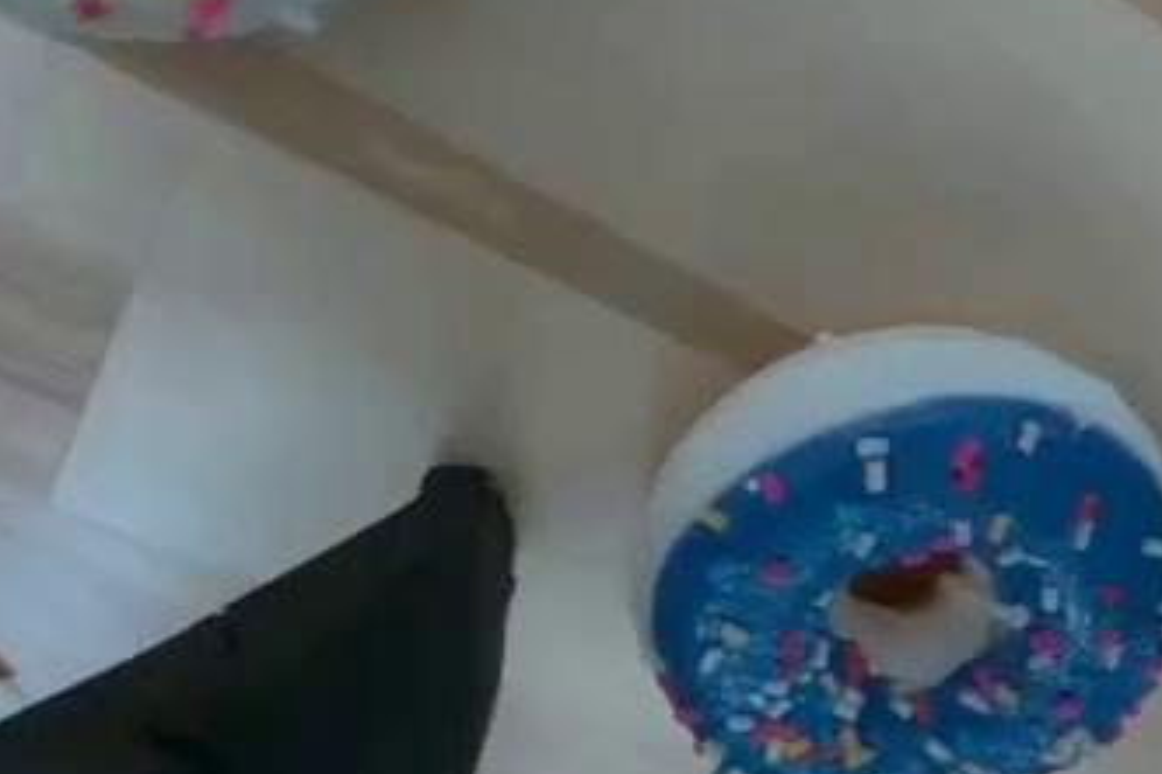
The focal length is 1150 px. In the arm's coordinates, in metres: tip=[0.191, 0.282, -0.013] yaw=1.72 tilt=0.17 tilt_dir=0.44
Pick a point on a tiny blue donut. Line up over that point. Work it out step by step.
Tiny blue donut: pixel (925, 450)
Where the gripper would land: (865, 511)
Offset right in the image ≈ 0.000 m
Offset up in the image ≈ 0.022 m
Image right, in the arm's axes = (cos(yaw), sin(yaw)) = (cos(1.72), sin(1.72)) = (-0.149, 0.989)
Image up, in the arm's axes = (-sin(yaw), cos(yaw)) = (-0.989, -0.149)
Move = offset right * image right + offset up * image up = 0.000 * (-0.149, 0.989) + 0.022 * (-0.989, -0.149) = (-0.022, -0.003) m
Goal = tip + move = (0.191, 0.282) + (-0.022, -0.003) = (0.169, 0.279) m
Distance to move = sqrt((-0.022)^2 + (-0.003)^2) = 0.022 m
Lined up to begin with (within 0.02 m)? 0.022 >= 0.02, so no
